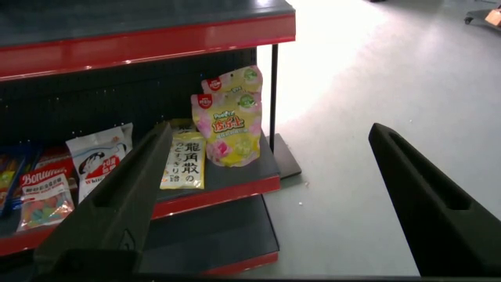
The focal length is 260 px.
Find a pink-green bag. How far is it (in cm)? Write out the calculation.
Location: (226, 117)
Endpoints: (200, 130), (260, 128)
Size in the image = sqrt((260 - 200)^2 + (130 - 128)^2) = 60 px
Actual size ≈ 15.5 cm
Depth = focal length * actual size / size in the image = 260 * 15.5 / 60 = 67.2 cm
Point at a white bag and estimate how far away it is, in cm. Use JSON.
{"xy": [98, 160], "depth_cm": 69.0}
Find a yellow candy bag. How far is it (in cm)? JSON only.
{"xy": [186, 160], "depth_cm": 71.5}
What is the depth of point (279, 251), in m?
1.004
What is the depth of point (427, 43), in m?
2.283
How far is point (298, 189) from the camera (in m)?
1.284
